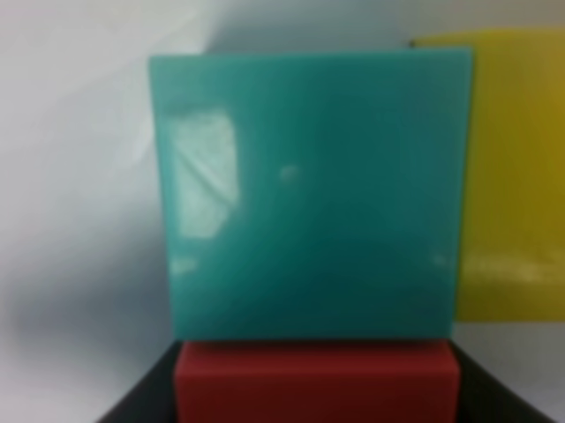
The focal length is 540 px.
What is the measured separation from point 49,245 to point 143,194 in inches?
0.91

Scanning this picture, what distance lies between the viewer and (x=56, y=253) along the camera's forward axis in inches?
4.56

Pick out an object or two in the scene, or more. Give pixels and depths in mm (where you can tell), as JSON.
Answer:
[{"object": "yellow cube", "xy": [512, 176], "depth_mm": 107}, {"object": "glossy teal cube", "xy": [309, 195]}]

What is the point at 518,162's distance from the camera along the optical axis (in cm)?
10.7

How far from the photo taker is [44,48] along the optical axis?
105mm

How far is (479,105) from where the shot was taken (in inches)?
4.07

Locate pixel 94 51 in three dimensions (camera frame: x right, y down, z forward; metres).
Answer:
(-0.037, -0.031, 0.106)

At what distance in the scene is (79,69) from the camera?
106 millimetres

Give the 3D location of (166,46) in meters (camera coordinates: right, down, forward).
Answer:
(-0.023, -0.032, 0.106)

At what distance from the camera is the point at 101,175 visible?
112 mm

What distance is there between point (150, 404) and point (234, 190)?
46 millimetres

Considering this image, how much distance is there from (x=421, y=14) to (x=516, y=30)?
18mm

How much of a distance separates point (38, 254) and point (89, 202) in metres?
0.016

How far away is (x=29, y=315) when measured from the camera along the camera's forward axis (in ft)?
0.393

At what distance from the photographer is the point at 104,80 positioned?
0.351 ft
